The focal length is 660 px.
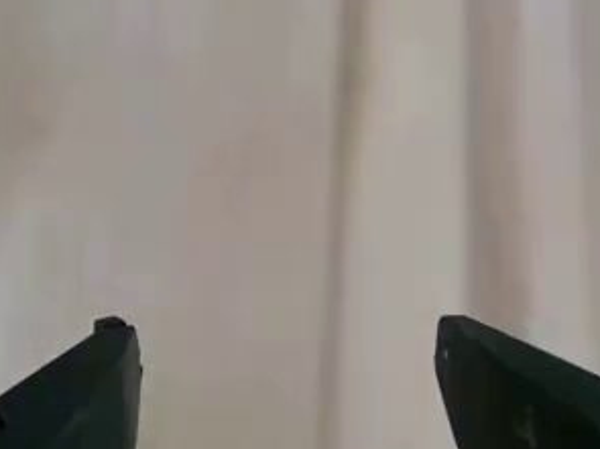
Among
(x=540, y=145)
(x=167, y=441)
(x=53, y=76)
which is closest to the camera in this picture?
(x=167, y=441)

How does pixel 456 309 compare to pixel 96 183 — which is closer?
pixel 96 183

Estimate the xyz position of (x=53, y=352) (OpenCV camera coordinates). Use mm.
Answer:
(-72, 37, 185)

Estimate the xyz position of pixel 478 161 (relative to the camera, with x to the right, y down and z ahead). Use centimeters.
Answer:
(6.3, -2.2, 24.2)

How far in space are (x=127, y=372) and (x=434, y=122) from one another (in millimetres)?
177

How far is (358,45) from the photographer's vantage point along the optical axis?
242mm

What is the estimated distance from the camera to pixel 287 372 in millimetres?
203

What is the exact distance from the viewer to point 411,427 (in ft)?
0.69

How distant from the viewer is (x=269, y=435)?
19.6 centimetres

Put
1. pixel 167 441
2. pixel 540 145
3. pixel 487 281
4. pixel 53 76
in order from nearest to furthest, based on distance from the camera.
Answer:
1. pixel 167 441
2. pixel 53 76
3. pixel 487 281
4. pixel 540 145

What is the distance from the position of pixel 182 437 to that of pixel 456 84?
0.516ft

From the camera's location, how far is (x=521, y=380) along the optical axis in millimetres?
84

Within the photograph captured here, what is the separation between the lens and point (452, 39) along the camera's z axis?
25.4cm

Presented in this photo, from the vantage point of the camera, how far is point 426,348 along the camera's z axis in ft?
0.71

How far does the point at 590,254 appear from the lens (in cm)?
24.4

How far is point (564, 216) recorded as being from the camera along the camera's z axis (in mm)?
246

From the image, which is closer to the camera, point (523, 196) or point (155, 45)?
point (155, 45)

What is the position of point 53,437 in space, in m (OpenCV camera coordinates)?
(-0.025, 0.022, 0.065)

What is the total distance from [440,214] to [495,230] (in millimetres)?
21

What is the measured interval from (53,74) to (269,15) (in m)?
0.08

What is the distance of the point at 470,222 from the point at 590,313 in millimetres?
51

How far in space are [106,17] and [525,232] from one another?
16.3cm
